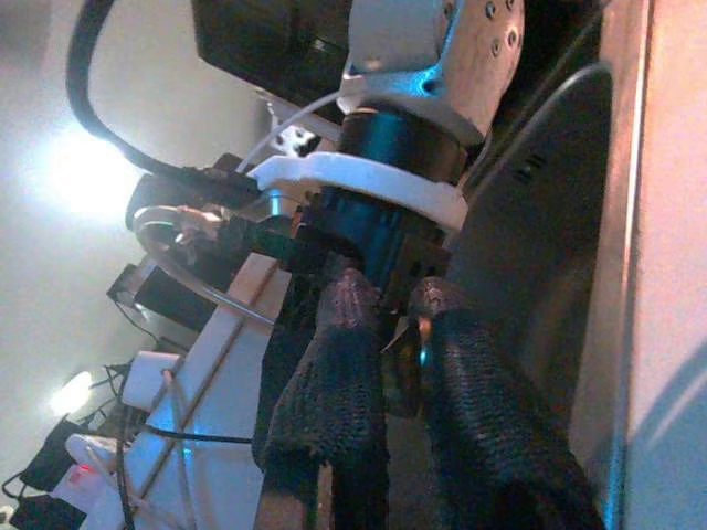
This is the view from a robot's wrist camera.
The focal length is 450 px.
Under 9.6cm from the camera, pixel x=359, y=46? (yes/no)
no

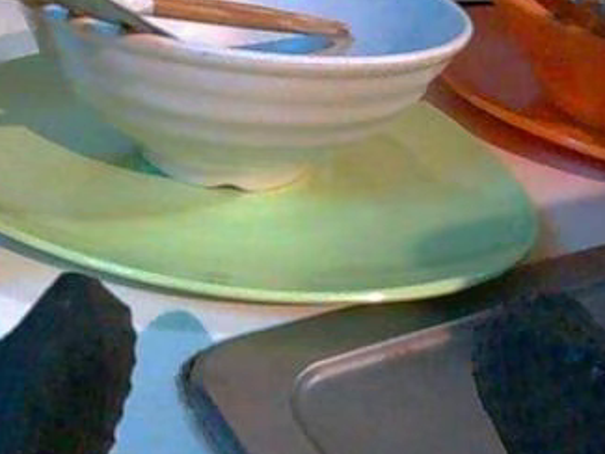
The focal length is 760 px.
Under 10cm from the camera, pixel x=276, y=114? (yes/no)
no

